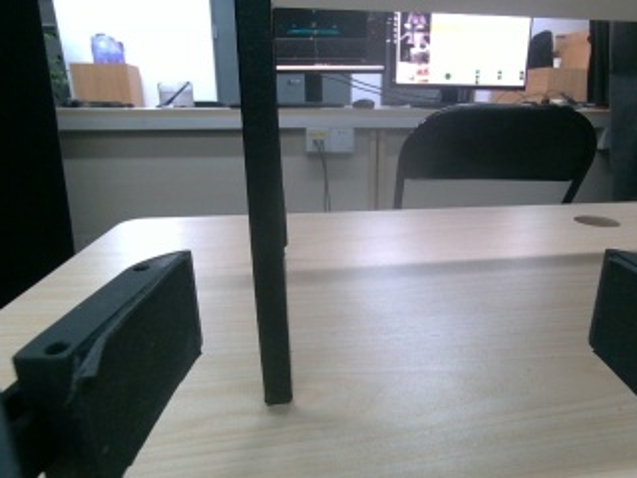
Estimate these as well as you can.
the spot at pixel [375, 323]-to-spot at pixel [546, 100] depth gap	1678 millimeters
d_depth(the spot at pixel [62, 307], the spot at pixel [190, 457])	134 millimeters
lens-to-spot at pixel [112, 136] distance	1471 millimeters
